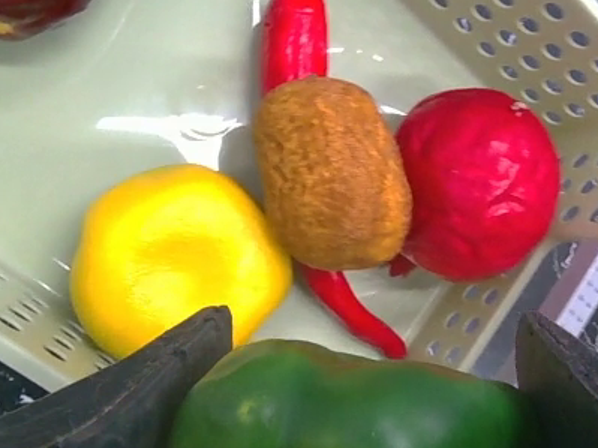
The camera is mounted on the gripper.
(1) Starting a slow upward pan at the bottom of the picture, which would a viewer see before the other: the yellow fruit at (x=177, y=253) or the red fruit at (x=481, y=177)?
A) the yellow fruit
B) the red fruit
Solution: A)
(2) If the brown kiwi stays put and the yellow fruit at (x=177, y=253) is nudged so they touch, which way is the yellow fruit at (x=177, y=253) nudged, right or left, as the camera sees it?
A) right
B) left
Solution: A)
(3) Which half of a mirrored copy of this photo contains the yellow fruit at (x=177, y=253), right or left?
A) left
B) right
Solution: B)
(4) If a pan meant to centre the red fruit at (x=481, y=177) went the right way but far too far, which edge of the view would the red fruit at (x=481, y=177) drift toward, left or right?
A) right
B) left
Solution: B)
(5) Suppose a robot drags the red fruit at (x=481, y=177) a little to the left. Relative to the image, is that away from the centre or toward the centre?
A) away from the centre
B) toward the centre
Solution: B)
